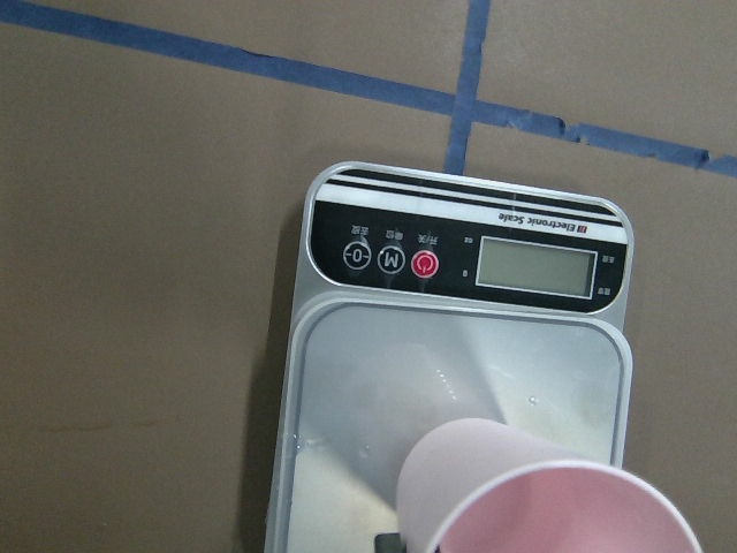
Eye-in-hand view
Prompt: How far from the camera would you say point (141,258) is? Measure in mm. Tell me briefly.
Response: The distance between the lens and point (141,258) is 231 mm.

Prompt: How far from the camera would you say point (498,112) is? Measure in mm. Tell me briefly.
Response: The distance between the lens and point (498,112) is 251 mm.

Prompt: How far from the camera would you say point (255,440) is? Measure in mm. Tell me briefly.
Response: The distance between the lens and point (255,440) is 242 mm.

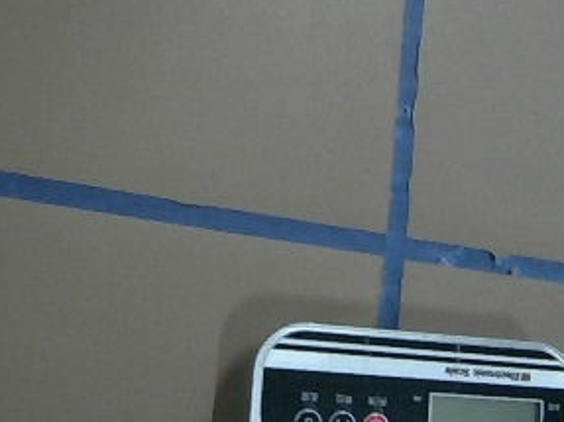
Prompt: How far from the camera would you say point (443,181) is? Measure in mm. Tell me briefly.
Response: The distance between the lens and point (443,181) is 420 mm.

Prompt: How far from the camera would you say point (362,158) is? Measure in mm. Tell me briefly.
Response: The distance between the lens and point (362,158) is 408 mm.

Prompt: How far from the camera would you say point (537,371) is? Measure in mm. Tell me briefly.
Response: The distance between the lens and point (537,371) is 406 mm.

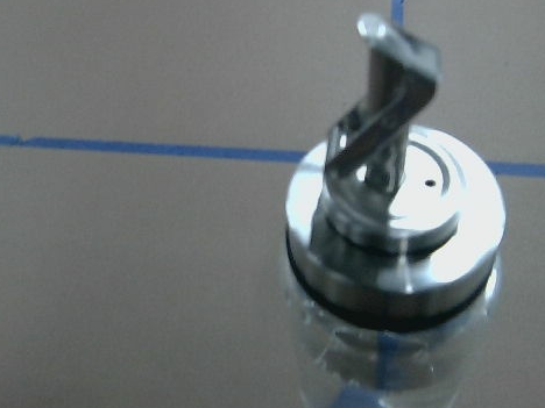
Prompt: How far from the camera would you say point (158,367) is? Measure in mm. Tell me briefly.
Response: The distance between the lens and point (158,367) is 279 mm.

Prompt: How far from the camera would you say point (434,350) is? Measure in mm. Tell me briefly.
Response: The distance between the lens and point (434,350) is 132 mm.

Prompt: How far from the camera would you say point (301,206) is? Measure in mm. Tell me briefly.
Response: The distance between the lens and point (301,206) is 129 mm.

